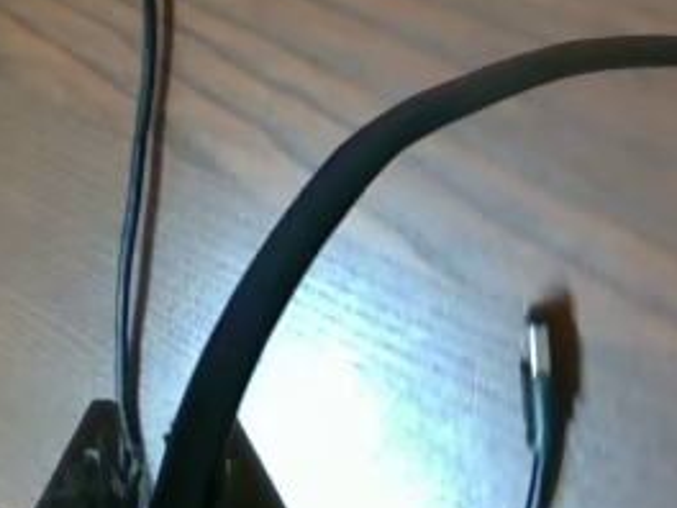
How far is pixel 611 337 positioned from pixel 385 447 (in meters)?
0.073

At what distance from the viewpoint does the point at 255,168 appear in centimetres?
26.0

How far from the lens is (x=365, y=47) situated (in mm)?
241

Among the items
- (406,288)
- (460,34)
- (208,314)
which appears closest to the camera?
(460,34)

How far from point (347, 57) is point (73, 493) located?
7.54 inches

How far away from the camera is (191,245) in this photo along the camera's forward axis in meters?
0.274

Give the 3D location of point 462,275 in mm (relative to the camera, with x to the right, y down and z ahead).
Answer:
(33, 5, 248)

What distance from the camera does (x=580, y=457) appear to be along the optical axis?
0.817ft

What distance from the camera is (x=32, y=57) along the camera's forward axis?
27.8cm

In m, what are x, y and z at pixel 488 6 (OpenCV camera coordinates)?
(0.039, -0.066, 0.229)

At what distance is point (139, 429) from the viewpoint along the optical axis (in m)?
0.298

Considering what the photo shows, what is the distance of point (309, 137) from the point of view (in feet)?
0.828

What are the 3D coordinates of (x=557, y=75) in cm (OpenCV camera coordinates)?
(5.2, -4.4, 21.7)

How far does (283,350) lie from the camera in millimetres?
271

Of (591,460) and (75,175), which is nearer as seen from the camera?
(591,460)

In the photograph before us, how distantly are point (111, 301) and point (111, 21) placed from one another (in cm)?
9.8

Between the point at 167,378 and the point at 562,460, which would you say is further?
the point at 167,378

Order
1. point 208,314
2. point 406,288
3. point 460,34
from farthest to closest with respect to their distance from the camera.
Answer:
point 208,314, point 406,288, point 460,34

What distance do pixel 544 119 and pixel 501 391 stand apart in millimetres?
76

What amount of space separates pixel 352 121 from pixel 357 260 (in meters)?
0.041

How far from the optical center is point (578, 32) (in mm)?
224

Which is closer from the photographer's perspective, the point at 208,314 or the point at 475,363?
the point at 475,363

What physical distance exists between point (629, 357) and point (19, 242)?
202 mm
